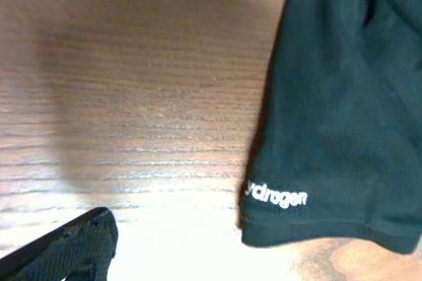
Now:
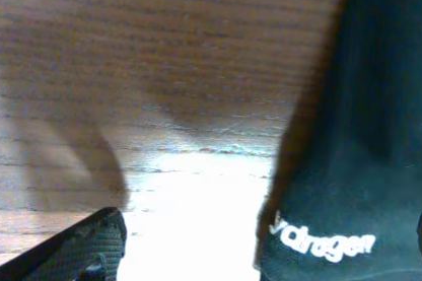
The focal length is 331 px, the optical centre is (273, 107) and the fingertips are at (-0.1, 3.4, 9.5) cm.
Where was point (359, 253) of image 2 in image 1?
[299, 204]
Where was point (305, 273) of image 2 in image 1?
[268, 214]
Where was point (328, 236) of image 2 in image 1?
[279, 191]
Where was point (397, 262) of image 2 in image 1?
[322, 212]
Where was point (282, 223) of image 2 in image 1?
[252, 185]
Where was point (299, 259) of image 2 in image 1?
[263, 205]
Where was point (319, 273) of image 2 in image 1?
[276, 214]
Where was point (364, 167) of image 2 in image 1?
[294, 152]
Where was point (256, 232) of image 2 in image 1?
[236, 201]
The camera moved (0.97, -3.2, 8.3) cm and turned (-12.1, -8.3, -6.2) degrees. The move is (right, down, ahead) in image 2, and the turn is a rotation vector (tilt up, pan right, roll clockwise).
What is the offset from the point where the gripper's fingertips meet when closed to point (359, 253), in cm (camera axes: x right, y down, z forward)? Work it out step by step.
In image 1: (299, 204)
Lens distortion: small
Without the rotation = (299, 204) rotated by (12.1, 8.3, 6.2) degrees = (339, 137)
Disparity in y = 137 - 253 = -116 px
Pixels from centre = 137 - 107 = 30 px
Depth = (focal length * move down - pixels from centre * move ahead) / disparity = (331 * (-3.2) - 30 * 8.3) / (-116) = (-1059.2 - 249) / (-116) = -1308.2 / (-116) = 11.3 cm
Right of the camera = (x - centre x) * depth / focal length = (359 - 273) * 11.3 / 331 = 2.9 cm
Down from the camera = (y - centre y) * depth / focal length = (253 - 107) * 11.3 / 331 = 5.0 cm
From the fingertips = (right, down, depth) - fingertips = (2.9, 5.0, 11.3) - (-0.1, 3.4, 9.5) = (3.0, 1.6, 1.8) cm
Would the fingertips close on that exact spot? no
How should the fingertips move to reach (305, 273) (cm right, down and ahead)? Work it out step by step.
In image 1: (268, 214)
Lens distortion: small
Without the rotation = (268, 214) rotated by (12.1, 8.3, 6.2) degrees = (308, 143)
Disparity in y = 143 - 273 = -130 px
Pixels from centre = 143 - 107 = 36 px
Depth = (focal length * move down - pixels from centre * move ahead) / disparity = (331 * (-3.2) - 36 * 8.3) / (-130) = (-1059.2 - 298.8) / (-130) = -1358 / (-130) = 10.4 cm
Right of the camera = (x - centre x) * depth / focal length = (305 - 273) * 10.4 / 331 = 1.0 cm
Down from the camera = (y - centre y) * depth / focal length = (273 - 107) * 10.4 / 331 = 5.2 cm
From the fingertips = (right, down, depth) - fingertips = (1.0, 5.2, 10.4) - (-0.1, 3.4, 9.5) = (1.1, 1.8, 0.9) cm
Would the fingertips close on that exact spot? no
